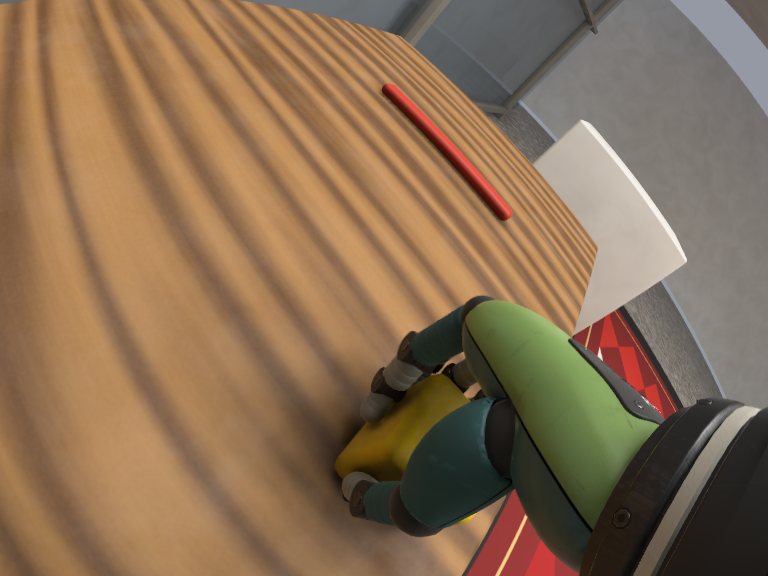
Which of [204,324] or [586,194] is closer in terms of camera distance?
[204,324]

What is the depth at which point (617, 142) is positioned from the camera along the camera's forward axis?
5626 millimetres

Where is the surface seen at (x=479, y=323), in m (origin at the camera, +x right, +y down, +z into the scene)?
(0.031, 0.012, 0.123)

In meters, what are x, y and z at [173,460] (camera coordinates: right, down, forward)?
(-0.097, 0.079, 0.145)

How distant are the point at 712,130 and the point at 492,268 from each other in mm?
7380

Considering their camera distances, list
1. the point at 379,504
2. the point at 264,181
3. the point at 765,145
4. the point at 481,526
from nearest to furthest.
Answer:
the point at 379,504 < the point at 481,526 < the point at 264,181 < the point at 765,145

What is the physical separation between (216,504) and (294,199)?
8.56 inches

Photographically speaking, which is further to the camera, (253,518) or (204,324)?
(204,324)

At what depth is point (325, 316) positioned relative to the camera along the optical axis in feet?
0.793

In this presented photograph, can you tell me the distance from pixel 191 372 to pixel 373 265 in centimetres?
16.1

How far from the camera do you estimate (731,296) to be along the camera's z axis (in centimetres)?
514.1

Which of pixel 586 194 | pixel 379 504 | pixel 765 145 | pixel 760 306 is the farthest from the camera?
pixel 760 306

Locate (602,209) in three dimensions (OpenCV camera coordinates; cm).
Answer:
(109.7, -39.4, 167.7)

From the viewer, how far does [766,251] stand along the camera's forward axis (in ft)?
14.607

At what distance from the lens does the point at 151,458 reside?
0.457ft

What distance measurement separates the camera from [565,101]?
588.6 centimetres

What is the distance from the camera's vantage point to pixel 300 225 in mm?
272

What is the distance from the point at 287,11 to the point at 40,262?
0.589 meters

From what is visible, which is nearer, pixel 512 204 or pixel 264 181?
pixel 264 181

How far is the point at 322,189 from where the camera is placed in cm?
30.8

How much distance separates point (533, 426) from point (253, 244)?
208mm

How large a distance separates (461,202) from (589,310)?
1807 mm

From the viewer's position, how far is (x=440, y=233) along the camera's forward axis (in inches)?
14.75
